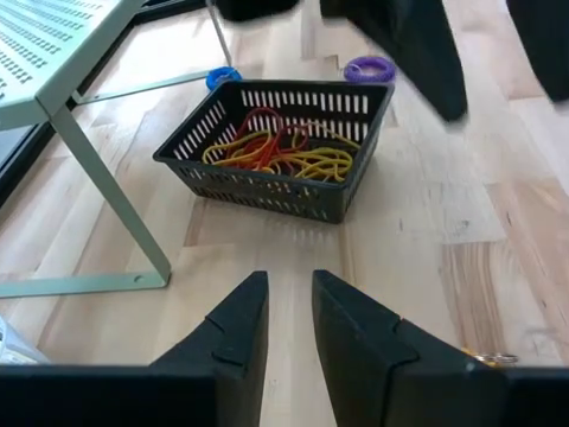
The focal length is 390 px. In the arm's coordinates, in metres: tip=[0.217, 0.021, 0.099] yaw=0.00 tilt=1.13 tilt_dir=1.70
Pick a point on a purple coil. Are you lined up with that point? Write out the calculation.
Purple coil: at (375, 64)
Spot straight below the gripper: (336, 410)
Error right in the picture ≈ 0.086 m
Error up in the picture ≈ 0.326 m
Picture right, in the arm's axes = (cos(yaw), sin(yaw)) = (cos(0.00), sin(0.00)) = (1.000, 0.000)
Picture up, in the arm's axes = (-sin(yaw), cos(yaw)) = (0.000, 1.000)
Move = error right × picture right + error up × picture up = 0.086 × (1.000, 0.000) + 0.326 × (0.000, 1.000) = (0.086, 0.326) m
New position = tip + move = (0.217, 0.021) + (0.086, 0.326) = (0.303, 0.347) m
Length of the move = √(0.086² + 0.326²) = 0.337 m
Lined up (within 0.02 m)? 0.337 ≥ 0.02, so no
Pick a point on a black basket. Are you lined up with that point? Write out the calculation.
Black basket: at (345, 106)
Spot straight below the gripper: (336, 410)
Error right in the picture ≈ 0.041 m
Error up in the picture ≈ 0.208 m
Picture right, in the arm's axes = (cos(yaw), sin(yaw)) = (cos(0.00), sin(0.00)) = (1.000, 0.000)
Picture up, in the arm's axes = (-sin(yaw), cos(yaw)) = (0.000, 1.000)
Move = error right × picture right + error up × picture up = 0.041 × (1.000, 0.000) + 0.208 × (0.000, 1.000) = (0.041, 0.208) m
New position = tip + move = (0.217, 0.021) + (0.041, 0.208) = (0.258, 0.229) m
Length of the move = √(0.041² + 0.208²) = 0.212 m
Lined up (within 0.02 m)? 0.212 ≥ 0.02, so no
